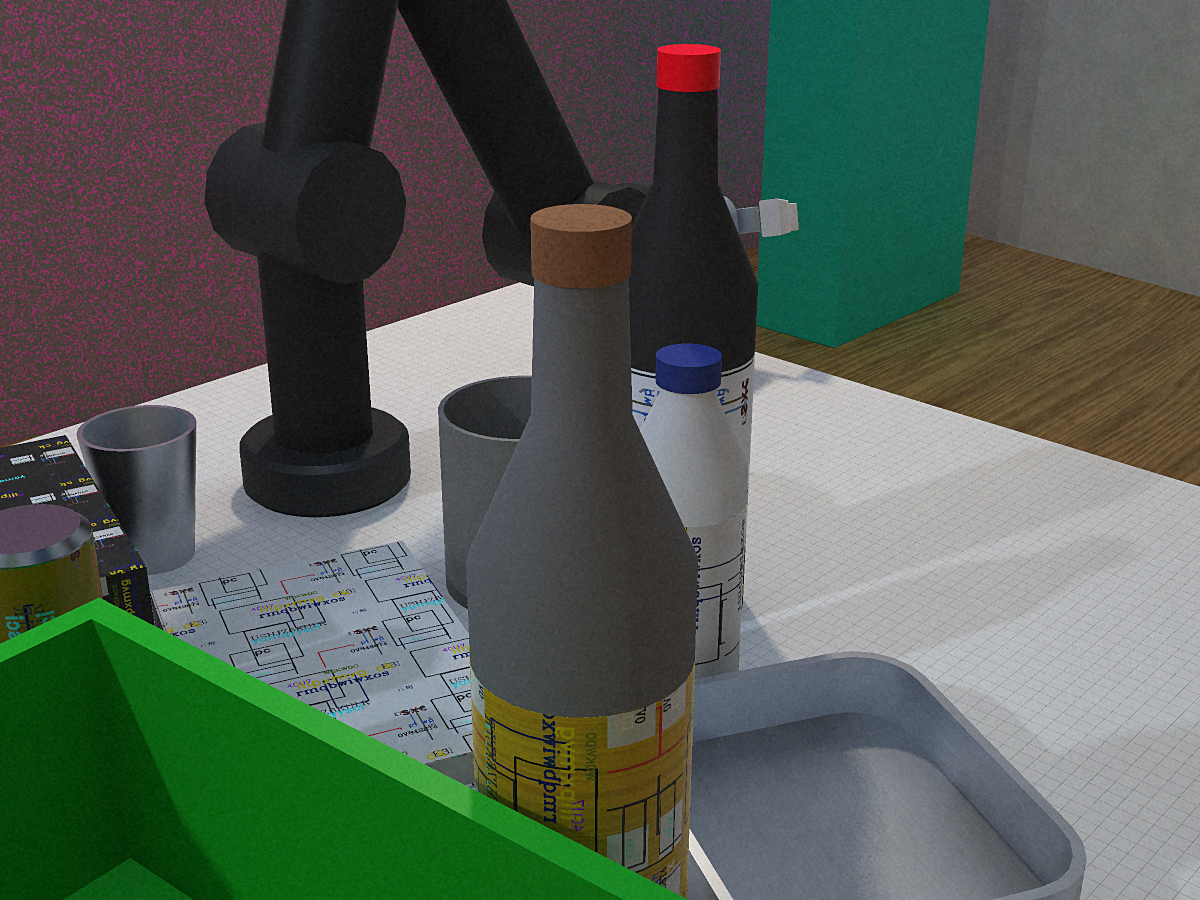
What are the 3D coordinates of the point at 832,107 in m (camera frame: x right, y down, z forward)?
(0.540, -0.796, 3.470)

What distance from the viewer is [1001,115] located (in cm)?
438.8

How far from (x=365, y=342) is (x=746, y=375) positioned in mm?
279

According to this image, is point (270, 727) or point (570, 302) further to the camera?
point (270, 727)

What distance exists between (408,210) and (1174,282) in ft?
6.892

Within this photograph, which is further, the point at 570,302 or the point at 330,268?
the point at 330,268

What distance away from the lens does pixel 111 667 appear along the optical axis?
1.920 ft

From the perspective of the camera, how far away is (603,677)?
46.5 centimetres

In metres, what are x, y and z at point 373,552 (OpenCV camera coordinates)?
(-0.128, 0.058, 0.841)

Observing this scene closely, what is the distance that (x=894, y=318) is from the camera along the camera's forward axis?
385.7 cm

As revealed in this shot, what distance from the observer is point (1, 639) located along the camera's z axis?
613 mm

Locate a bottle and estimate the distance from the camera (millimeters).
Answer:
[585,581], 455 millimeters

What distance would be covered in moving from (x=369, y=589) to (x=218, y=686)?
0.264m

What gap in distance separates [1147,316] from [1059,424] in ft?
2.719

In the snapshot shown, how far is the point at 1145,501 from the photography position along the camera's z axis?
94.7 centimetres

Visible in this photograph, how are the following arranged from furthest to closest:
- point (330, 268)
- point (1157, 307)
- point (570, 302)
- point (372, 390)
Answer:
1. point (1157, 307)
2. point (372, 390)
3. point (330, 268)
4. point (570, 302)

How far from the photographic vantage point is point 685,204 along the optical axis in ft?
2.360

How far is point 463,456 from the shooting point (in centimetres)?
78.4
